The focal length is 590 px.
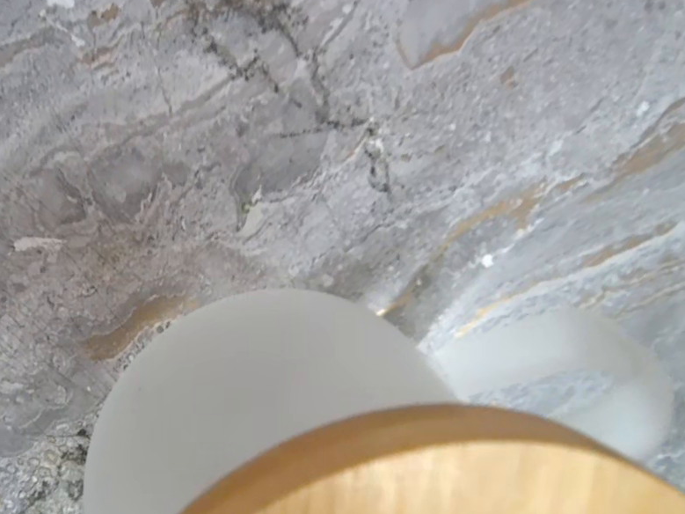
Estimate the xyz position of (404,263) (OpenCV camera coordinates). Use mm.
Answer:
(15, 3, 181)

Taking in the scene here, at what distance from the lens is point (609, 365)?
0.685 ft

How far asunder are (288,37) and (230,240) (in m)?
0.05

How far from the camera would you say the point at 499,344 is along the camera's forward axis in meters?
0.20

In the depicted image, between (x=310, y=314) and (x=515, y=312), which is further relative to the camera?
(x=515, y=312)

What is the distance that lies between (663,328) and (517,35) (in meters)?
0.10

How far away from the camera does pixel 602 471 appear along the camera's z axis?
79 millimetres

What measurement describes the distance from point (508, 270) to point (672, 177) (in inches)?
2.06

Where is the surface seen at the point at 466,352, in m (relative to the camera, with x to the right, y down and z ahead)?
(0.035, 0.028, 0.191)

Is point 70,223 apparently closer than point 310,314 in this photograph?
Yes

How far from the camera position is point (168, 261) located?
0.16 metres

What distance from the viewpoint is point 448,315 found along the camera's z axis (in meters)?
0.19

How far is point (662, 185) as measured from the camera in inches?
8.14

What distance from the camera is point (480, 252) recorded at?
0.619ft

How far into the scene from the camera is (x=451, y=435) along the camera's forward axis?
0.07m

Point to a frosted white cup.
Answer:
(247,408)

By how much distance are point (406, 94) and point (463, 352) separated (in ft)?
0.23
